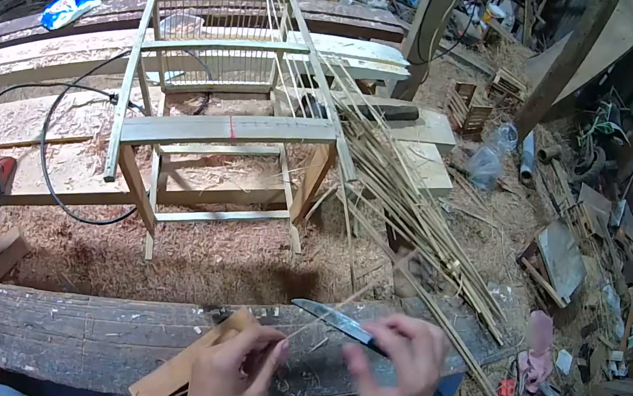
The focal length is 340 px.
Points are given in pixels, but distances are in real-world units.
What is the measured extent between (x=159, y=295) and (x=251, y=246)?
0.945 feet

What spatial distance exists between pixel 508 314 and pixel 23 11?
346.1cm

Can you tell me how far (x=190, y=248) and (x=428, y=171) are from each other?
2.045 ft

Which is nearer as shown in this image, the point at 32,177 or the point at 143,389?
the point at 143,389

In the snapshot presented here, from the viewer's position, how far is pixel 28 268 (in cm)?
63.0

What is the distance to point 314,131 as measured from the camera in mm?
322

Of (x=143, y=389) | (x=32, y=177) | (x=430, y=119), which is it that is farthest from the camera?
(x=430, y=119)

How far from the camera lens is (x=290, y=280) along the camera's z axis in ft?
2.922

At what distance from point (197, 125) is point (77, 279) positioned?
2.268 ft

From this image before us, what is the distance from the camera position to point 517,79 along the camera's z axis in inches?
76.71

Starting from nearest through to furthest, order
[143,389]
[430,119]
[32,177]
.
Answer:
[143,389] < [32,177] < [430,119]

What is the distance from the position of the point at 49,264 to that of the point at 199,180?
22.56 inches

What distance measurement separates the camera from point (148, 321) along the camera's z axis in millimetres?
362

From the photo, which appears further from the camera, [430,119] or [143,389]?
[430,119]

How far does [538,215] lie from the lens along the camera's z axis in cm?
149.7

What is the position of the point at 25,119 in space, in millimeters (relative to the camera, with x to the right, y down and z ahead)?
(-562, -164, 463)

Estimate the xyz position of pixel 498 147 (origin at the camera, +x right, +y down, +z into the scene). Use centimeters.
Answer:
(89.8, -23.4, 144.1)

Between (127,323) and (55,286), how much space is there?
533mm

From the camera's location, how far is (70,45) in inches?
23.49

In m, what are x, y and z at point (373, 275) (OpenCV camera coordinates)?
(0.194, 0.253, 1.080)

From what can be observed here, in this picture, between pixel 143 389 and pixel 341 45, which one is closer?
pixel 143 389

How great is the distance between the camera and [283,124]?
0.315m

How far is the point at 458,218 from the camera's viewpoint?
134.0cm
